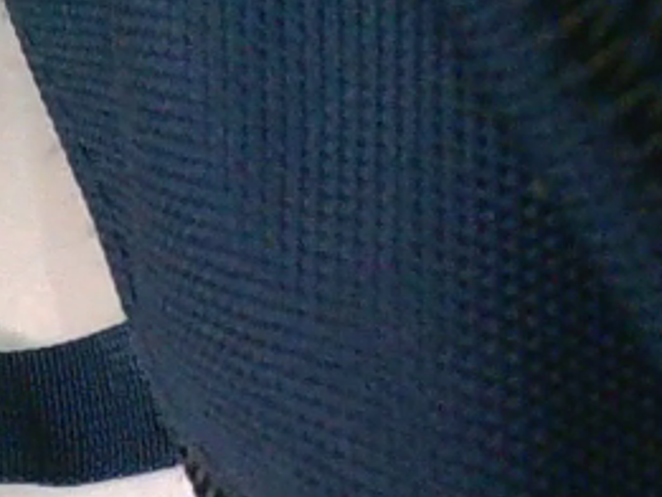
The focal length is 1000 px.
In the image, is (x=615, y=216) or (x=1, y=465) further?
(x=1, y=465)

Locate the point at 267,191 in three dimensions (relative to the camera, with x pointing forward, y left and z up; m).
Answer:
(0.069, 0.004, 0.004)

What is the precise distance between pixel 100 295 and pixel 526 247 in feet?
0.354

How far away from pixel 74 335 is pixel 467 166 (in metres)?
0.108

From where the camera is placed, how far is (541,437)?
62 mm

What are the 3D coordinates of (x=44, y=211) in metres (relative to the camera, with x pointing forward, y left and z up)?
(0.166, 0.048, 0.006)

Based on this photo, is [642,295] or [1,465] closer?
[642,295]

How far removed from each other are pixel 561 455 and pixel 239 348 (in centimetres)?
2.4

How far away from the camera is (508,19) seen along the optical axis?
6.3cm

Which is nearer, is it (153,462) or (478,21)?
(478,21)

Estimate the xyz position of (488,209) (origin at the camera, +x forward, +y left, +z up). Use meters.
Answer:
(0.064, -0.010, 0.002)

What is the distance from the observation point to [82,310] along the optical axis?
6.27 inches

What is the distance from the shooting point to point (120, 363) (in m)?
0.153

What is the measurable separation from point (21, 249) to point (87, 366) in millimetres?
26

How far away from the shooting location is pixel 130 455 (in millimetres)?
149

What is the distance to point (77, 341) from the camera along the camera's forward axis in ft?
0.509

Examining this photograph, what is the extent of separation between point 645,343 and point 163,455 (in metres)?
0.101

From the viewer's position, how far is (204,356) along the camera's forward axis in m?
0.073

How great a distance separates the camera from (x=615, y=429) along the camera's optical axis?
0.062 m

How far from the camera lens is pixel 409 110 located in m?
0.066
